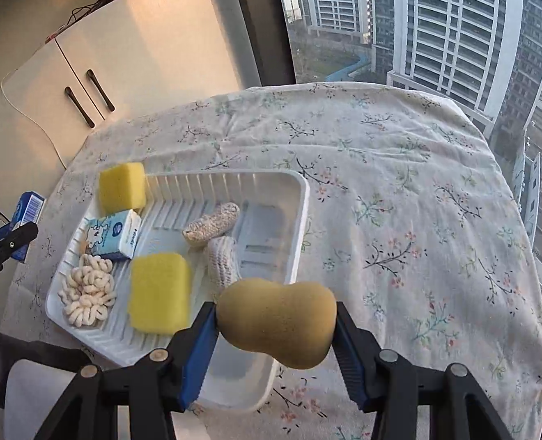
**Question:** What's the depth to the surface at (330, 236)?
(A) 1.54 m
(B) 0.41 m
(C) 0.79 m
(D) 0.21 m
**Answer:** D

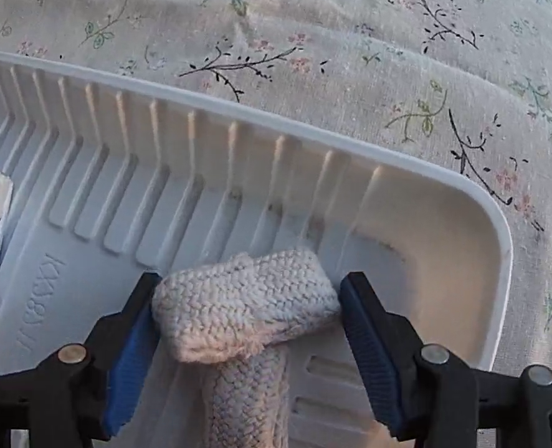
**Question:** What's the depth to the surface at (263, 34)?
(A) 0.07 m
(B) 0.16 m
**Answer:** B

